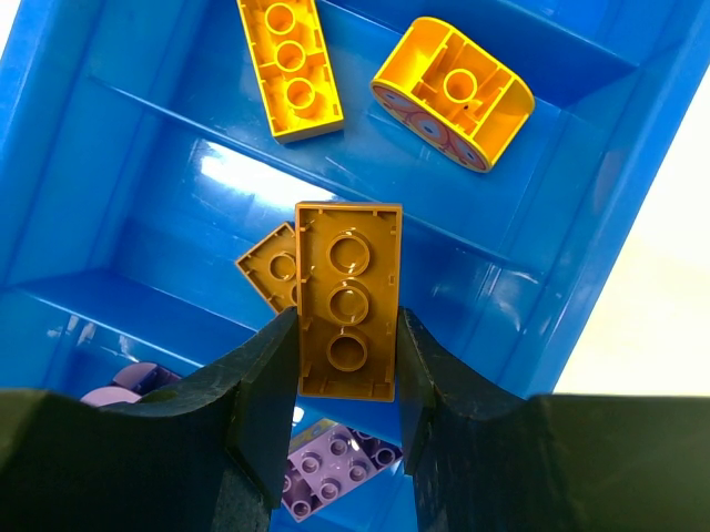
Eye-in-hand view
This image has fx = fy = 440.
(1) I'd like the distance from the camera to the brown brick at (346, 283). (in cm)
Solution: 13.1
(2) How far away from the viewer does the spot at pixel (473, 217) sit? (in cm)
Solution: 21.3
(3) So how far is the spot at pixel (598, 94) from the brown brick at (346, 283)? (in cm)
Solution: 13.5
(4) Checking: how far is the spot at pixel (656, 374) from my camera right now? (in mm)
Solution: 231
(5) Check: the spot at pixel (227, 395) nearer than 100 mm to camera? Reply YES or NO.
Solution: YES.
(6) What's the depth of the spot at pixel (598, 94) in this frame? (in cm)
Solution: 17.8
